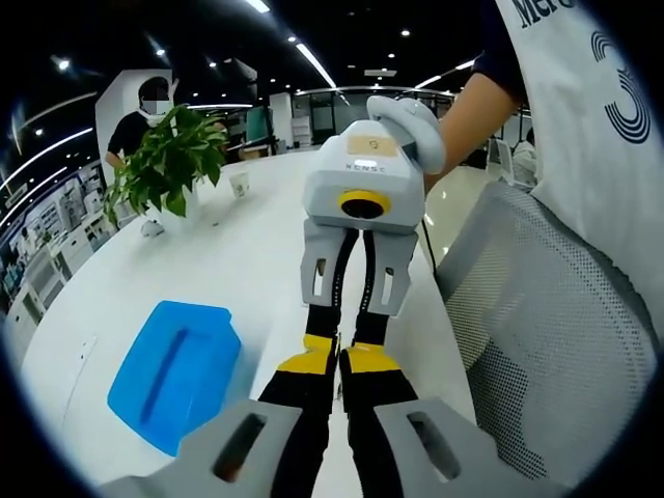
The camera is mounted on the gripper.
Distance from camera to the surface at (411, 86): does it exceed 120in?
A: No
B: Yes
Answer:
B
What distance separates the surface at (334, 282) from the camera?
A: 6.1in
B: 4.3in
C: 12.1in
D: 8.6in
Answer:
A
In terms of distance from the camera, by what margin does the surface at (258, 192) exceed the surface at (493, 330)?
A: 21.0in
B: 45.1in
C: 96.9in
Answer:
A
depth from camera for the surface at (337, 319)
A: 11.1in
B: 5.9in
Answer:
B
